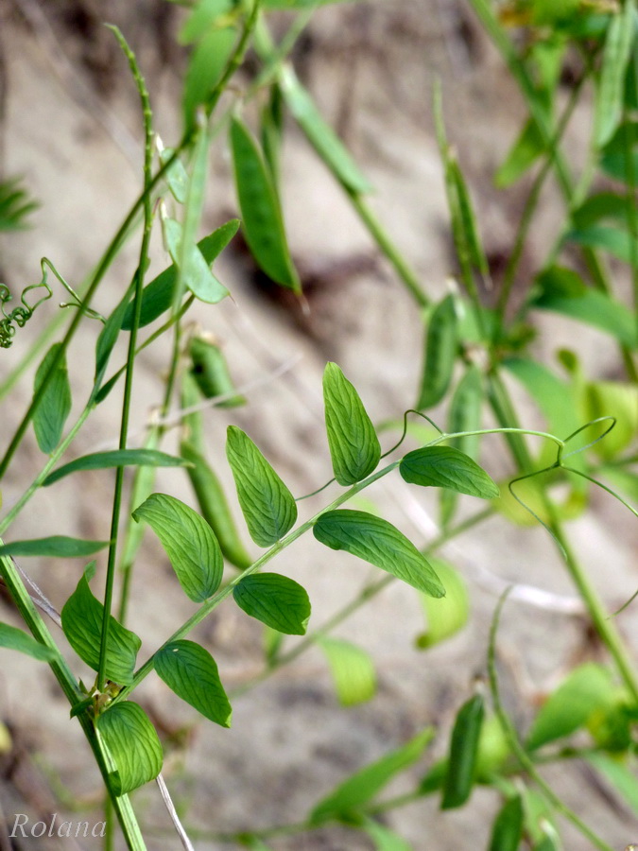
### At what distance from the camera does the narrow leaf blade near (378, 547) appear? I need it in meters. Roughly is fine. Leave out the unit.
0.23

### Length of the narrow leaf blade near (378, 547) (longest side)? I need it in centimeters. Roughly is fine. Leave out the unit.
3

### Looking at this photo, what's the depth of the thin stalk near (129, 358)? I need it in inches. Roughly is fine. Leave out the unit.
9

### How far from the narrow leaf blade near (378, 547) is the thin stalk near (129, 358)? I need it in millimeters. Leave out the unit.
57

